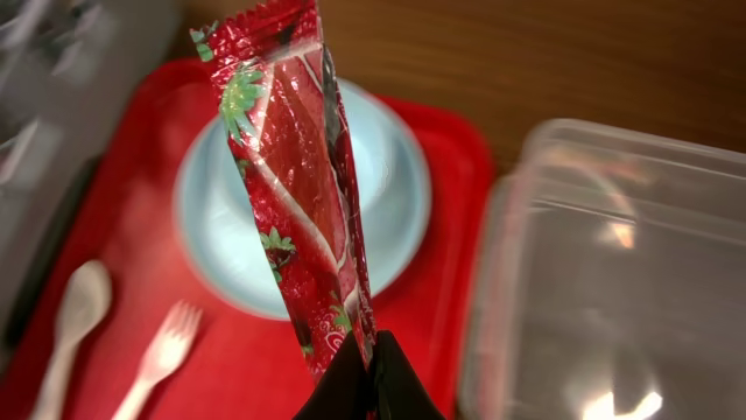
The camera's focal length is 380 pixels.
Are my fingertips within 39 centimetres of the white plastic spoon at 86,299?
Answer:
Yes
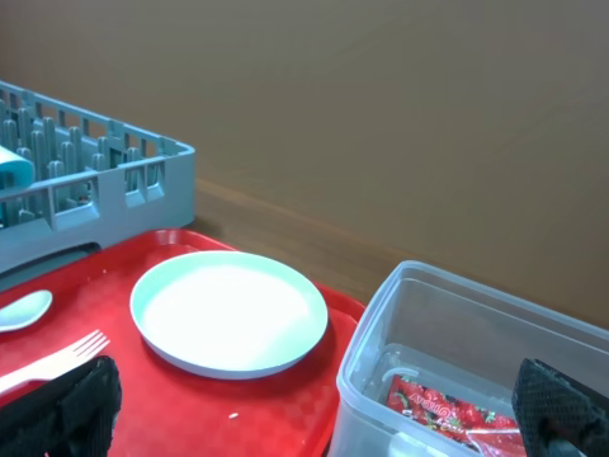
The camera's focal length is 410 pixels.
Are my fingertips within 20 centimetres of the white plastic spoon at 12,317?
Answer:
No
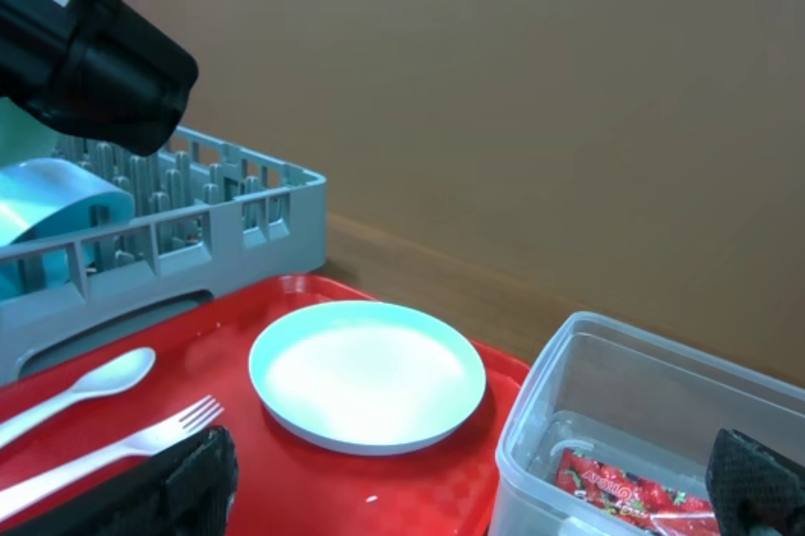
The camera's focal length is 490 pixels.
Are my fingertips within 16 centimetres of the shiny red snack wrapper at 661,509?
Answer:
No
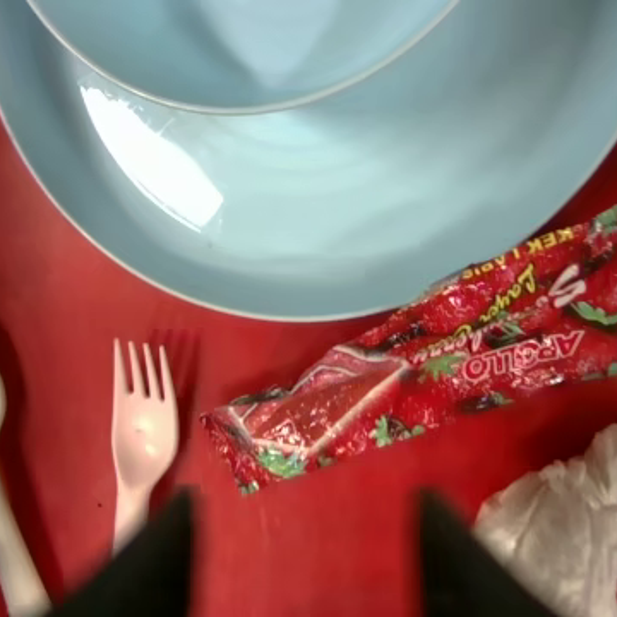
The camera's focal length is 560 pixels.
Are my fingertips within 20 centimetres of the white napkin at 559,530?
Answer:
Yes
